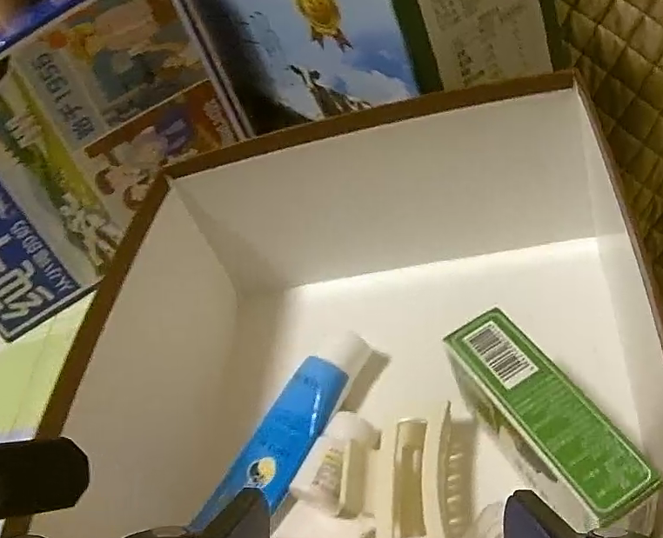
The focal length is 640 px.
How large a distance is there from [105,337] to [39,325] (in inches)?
10.90

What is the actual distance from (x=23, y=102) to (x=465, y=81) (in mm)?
311

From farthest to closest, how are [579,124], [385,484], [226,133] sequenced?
1. [226,133]
2. [579,124]
3. [385,484]

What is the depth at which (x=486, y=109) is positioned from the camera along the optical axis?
1.092 feet

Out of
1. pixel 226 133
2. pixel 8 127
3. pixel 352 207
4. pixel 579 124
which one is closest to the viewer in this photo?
pixel 579 124

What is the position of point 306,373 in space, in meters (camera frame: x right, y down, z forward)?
(-0.014, 0.056, 0.349)

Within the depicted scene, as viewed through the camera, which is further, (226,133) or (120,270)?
(226,133)

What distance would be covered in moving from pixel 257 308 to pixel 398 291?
3.86 inches

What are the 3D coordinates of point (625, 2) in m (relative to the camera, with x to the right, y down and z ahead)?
(0.228, -0.222, 0.457)

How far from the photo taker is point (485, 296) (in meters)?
0.379

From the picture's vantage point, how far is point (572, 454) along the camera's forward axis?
226 millimetres

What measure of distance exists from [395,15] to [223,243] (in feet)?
0.598

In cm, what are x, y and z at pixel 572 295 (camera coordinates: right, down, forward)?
(13.8, 1.4, 35.6)

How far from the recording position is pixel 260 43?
0.471 m

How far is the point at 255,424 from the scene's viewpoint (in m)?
0.369

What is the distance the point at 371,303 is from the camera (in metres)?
0.407

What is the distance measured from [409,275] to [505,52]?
0.154m

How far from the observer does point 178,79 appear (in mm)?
469

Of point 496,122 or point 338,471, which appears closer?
point 338,471

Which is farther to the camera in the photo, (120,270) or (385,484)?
(120,270)

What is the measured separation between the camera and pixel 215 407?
1.265 feet

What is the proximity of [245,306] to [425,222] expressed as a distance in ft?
0.454

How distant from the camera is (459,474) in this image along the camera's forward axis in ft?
0.973
